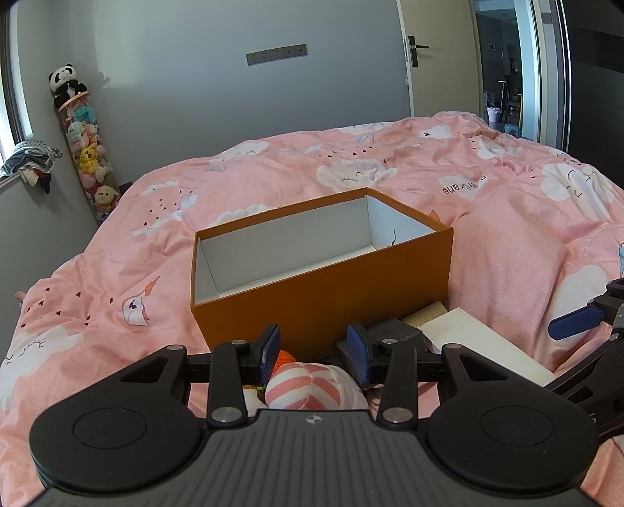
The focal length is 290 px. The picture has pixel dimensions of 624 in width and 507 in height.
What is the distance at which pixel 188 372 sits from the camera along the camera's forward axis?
8.8cm

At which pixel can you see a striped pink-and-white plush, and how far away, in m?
(300,385), 0.213 m

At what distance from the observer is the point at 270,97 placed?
180.0 centimetres

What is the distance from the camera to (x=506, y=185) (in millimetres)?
412

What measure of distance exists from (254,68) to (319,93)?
503 millimetres

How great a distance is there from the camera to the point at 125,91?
149.0 centimetres

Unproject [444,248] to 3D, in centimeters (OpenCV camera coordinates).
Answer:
(15.7, -1.4, 32.4)

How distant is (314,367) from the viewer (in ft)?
0.759

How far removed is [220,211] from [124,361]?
1.260 feet

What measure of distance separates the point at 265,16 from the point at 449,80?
150.5cm

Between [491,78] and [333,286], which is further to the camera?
[491,78]

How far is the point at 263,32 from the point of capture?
5.036ft

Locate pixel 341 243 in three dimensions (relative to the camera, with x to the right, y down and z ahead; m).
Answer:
(0.050, -0.031, 0.528)

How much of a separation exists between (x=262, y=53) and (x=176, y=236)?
68.14 inches

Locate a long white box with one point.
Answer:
(479,347)

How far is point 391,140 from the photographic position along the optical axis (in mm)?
993

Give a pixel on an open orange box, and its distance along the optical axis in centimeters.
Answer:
(323,289), 28.9 centimeters

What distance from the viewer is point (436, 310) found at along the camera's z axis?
33.2 centimetres

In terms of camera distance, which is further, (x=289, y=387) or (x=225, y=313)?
(x=225, y=313)

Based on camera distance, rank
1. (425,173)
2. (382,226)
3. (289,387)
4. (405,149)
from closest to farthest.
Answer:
(289,387) < (382,226) < (425,173) < (405,149)
